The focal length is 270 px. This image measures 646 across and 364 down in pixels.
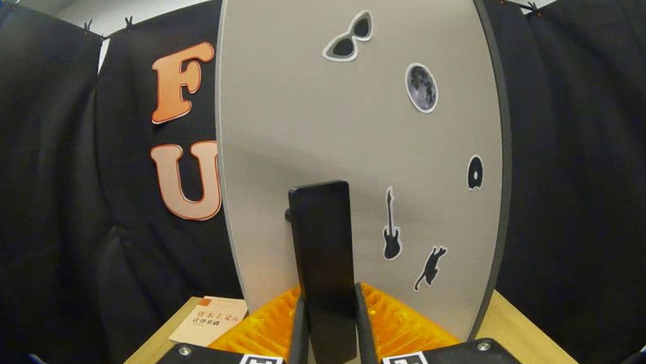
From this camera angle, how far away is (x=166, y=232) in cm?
81.2

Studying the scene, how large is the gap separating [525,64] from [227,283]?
1.398m

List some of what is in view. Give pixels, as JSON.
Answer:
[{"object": "door handle", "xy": [325, 269]}]

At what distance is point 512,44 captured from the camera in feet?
2.354

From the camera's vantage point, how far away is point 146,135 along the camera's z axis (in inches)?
30.75

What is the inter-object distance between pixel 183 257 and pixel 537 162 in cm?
130.6

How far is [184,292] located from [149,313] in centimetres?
24.1

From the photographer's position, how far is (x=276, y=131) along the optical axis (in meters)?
0.137

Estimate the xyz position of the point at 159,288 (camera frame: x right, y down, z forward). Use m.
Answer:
(-0.626, 0.470, 0.825)

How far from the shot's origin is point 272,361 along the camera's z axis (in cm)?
6.9

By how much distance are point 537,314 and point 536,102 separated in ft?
3.239

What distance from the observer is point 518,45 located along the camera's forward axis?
70.4 cm

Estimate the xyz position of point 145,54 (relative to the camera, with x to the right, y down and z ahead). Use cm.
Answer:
(-67.4, -53.8, 75.2)

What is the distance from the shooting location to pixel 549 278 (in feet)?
2.379

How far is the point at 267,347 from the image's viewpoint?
0.275 ft
